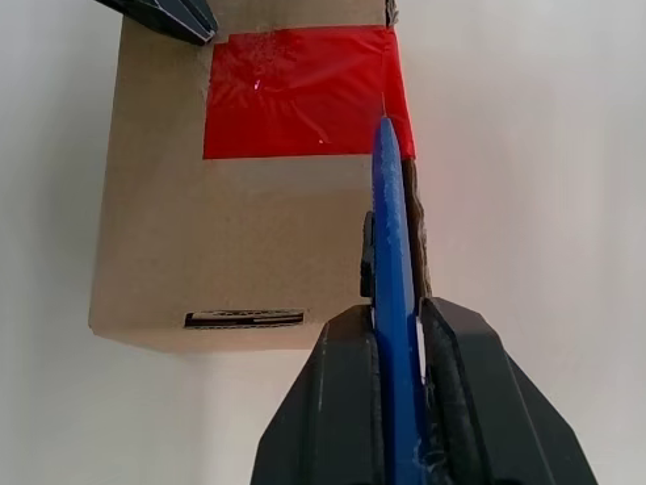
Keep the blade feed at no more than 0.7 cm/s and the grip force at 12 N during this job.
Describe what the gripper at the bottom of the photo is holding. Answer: It is holding a long, blue, pointed tool that looks like a cutter.
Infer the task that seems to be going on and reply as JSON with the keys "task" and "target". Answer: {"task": "cutting open a taped package", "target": "cardboard box"}
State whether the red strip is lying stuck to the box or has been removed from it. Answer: The red strip is still stuck to the box.
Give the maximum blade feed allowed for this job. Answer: The maximum blade feed is 0.7 cm/s.
Ignore everything else; how wide is the red tape at (305, 92)? Give it in cm. Roughly is fine. Leave out the unit. Answer: 6
From where this photo was taken, how far away is the red tape at (305, 92)? Give it in cm. Roughly is fine. Leave out the unit. Answer: 16
